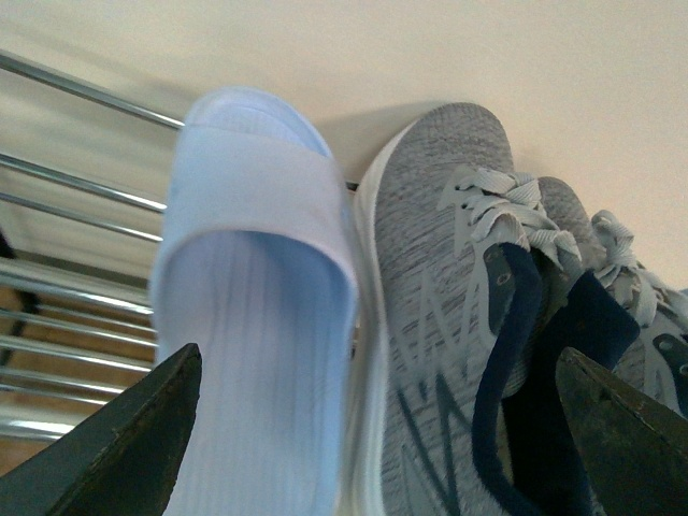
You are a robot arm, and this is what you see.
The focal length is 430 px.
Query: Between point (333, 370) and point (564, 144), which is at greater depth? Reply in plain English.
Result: Of point (333, 370) and point (564, 144), the one with the larger depth is point (564, 144).
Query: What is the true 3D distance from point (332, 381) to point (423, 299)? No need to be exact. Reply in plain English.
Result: Going straight from point (332, 381) to point (423, 299) covers 6 cm.
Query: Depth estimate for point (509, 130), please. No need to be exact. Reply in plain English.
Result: The scene depth at point (509, 130) is 29 cm.
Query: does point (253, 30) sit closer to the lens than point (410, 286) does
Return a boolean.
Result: False
